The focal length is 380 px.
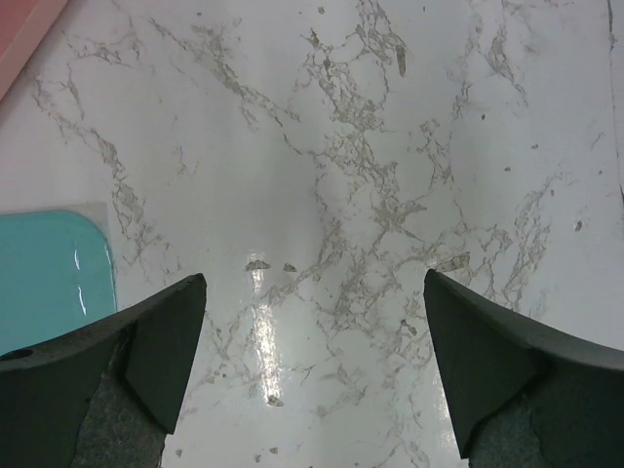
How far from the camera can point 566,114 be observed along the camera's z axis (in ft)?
0.802

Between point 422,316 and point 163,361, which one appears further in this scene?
point 422,316

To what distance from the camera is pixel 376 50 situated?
9.69 inches

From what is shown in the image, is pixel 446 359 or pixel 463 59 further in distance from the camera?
pixel 463 59

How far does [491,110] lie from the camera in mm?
246

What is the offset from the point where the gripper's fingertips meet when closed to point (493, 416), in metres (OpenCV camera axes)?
(0.044, 0.025, -0.058)

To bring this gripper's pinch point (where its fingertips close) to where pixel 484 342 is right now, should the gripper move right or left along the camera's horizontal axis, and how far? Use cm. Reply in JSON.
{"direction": "right", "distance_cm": 4.4}

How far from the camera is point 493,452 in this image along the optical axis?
0.092 meters

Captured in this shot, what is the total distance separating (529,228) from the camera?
0.247 metres

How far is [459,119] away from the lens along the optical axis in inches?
9.69

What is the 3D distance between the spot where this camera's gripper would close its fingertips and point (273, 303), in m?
0.110

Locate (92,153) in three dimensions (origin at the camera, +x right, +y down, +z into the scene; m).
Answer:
(-0.150, -0.054, 0.252)

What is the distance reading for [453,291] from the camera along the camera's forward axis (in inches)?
4.73

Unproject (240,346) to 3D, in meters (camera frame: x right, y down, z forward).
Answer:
(-0.051, 0.074, 0.253)

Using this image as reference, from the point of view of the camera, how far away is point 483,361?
97 mm

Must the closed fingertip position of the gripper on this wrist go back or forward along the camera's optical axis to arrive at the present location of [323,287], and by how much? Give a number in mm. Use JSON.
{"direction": "forward", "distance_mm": 102}

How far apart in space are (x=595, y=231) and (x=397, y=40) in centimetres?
17.9

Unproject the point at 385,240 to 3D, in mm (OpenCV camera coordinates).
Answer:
(44, 3, 249)

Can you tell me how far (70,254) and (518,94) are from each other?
1.028 ft

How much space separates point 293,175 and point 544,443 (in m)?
0.203

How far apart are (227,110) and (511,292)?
0.722 ft

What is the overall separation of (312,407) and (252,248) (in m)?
0.113

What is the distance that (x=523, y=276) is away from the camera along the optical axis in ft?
0.814

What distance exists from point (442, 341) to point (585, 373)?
0.070 metres
